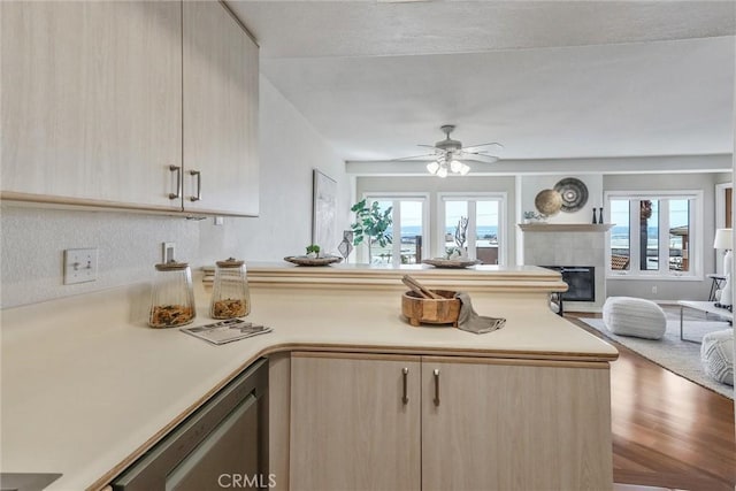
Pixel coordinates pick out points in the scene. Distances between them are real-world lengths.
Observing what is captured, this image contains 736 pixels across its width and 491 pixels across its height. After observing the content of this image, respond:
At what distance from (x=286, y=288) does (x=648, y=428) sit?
2.49 metres

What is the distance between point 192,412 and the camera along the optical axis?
85 cm

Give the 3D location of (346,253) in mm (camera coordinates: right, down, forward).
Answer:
(-171, 65, 3006)

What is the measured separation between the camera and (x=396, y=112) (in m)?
3.48

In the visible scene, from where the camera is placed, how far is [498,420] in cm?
123

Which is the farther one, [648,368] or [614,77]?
[648,368]

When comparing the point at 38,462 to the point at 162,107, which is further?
the point at 162,107

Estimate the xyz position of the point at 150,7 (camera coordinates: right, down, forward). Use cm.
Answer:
(-63, -68, 107)

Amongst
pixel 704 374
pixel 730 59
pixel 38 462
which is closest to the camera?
pixel 38 462

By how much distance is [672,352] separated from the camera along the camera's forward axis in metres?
3.86

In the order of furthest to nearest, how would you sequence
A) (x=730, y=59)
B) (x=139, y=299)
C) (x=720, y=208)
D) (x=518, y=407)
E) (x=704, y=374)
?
1. (x=720, y=208)
2. (x=704, y=374)
3. (x=730, y=59)
4. (x=139, y=299)
5. (x=518, y=407)

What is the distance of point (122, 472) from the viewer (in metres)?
0.65

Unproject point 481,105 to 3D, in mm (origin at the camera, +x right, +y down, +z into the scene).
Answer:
(997, -1235, 3289)

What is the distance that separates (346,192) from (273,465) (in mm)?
5044

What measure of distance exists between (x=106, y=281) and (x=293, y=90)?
221 centimetres

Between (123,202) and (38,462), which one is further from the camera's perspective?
(123,202)

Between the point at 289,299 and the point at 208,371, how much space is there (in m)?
0.88

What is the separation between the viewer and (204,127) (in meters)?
1.35

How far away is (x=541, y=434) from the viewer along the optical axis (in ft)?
4.00

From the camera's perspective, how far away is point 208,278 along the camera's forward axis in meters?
1.90

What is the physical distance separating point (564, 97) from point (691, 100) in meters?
1.11

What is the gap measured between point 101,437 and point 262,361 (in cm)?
59

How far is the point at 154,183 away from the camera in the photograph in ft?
3.62
